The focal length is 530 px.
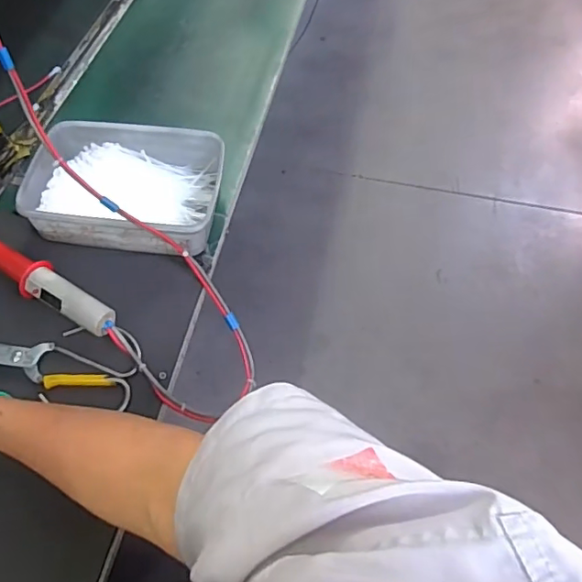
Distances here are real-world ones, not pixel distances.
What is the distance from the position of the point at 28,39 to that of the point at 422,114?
52.12 inches

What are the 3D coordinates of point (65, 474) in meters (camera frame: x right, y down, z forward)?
(-0.185, 0.148, 0.438)

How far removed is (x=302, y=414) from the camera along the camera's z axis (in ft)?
1.184

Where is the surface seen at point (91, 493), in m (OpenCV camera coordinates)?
(-0.160, 0.159, 0.431)

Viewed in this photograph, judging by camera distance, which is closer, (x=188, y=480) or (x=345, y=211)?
(x=188, y=480)

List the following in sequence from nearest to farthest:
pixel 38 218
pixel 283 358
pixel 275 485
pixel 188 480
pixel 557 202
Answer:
pixel 275 485, pixel 188 480, pixel 38 218, pixel 283 358, pixel 557 202

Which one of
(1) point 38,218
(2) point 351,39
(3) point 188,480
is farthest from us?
(2) point 351,39

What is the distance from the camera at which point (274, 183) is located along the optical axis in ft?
5.012

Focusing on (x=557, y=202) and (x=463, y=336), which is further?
(x=557, y=202)

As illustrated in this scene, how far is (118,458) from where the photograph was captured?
1.400ft

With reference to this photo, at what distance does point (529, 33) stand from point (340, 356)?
1.580 meters

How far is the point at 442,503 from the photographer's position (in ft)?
0.799

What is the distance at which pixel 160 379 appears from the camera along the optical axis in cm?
53.9

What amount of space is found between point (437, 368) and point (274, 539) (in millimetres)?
1164

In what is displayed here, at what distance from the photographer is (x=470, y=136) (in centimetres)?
172.2

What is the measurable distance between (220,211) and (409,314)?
0.891 metres

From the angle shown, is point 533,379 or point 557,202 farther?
point 557,202

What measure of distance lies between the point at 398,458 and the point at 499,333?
117.7cm

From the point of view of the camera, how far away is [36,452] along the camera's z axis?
448mm

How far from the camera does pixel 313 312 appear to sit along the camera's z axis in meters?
1.416

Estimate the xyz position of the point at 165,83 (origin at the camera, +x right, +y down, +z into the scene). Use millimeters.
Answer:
(-191, -315, 760)

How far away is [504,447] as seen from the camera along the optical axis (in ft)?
4.166

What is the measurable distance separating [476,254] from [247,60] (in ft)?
3.155
